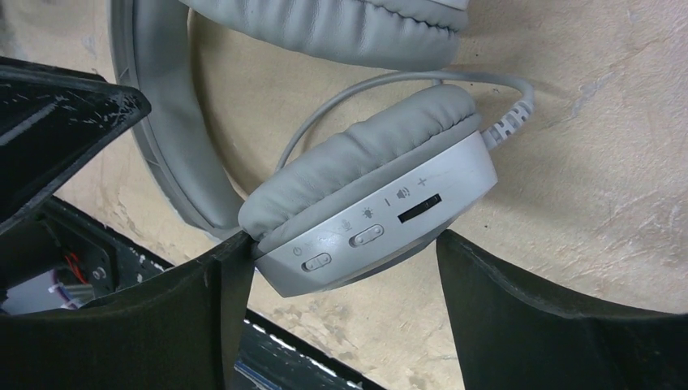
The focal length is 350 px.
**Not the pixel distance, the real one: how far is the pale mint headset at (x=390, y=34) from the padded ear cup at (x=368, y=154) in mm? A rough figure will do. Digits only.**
38

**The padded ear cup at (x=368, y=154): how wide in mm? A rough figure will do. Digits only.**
23

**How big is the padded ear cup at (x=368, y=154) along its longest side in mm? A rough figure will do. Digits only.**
92

